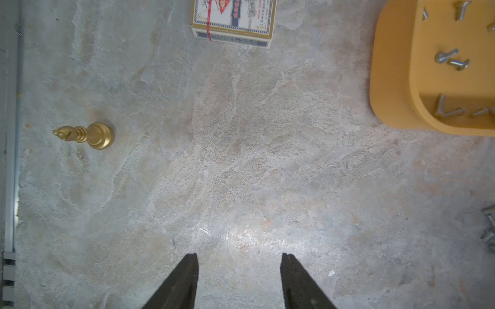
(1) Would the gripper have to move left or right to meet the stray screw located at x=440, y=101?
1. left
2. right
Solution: 2.
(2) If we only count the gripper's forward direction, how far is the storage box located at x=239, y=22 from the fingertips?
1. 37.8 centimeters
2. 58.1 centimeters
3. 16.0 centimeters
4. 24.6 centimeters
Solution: 3.
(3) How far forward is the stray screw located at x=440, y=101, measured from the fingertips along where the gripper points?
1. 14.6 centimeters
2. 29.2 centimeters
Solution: 1.
